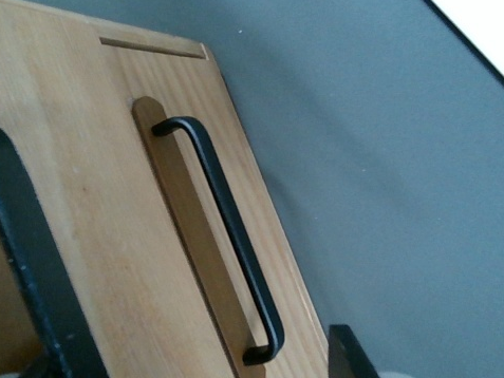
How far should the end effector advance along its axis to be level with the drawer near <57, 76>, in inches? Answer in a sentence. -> The forward distance from the fingertips along the gripper's axis to the drawer near <57, 76> is 2.5 in.
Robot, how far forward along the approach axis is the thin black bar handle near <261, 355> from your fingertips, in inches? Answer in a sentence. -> Depth-wise, along the approach, the thin black bar handle near <261, 355> lies in front of the fingers by 3.8 in.
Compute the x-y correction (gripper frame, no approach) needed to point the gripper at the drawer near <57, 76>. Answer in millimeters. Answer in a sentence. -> To center the drawer near <57, 76> on the tool axis, the gripper moves 78 mm left and 105 mm up.
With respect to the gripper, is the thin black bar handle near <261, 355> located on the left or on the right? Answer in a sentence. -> Measured against the claw, the thin black bar handle near <261, 355> lies right.
